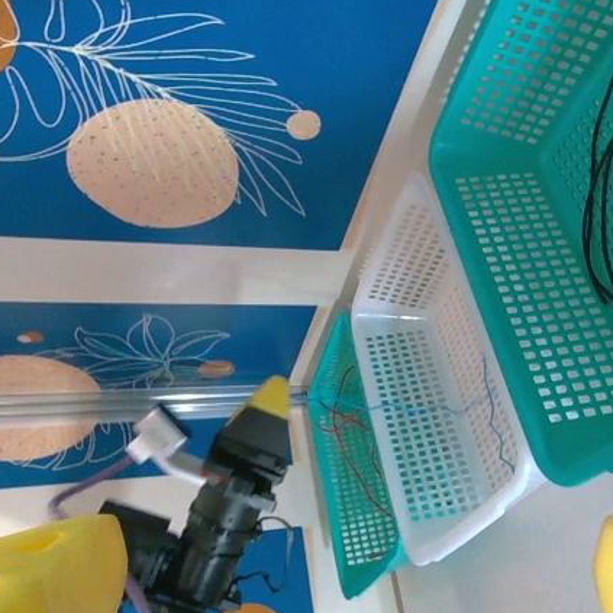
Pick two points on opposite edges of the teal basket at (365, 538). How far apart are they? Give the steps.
True size ~ 34.7 cm
Edge pixels: (322, 355), (375, 579)
Size in pixels = sqrt((375 - 322)**2 + (579 - 355)**2) = 230 px
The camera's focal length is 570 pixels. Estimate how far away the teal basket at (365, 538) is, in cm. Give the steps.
Distance from the camera = focal length * true size / size in pixels = 570 * 34.7 / 230 = 86.0 cm
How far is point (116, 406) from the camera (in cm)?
95.8
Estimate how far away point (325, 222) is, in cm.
70.0
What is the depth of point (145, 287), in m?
0.74
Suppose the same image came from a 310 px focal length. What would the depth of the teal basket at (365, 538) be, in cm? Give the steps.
Distance from the camera = focal length * true size / size in pixels = 310 * 34.7 / 230 = 46.8 cm
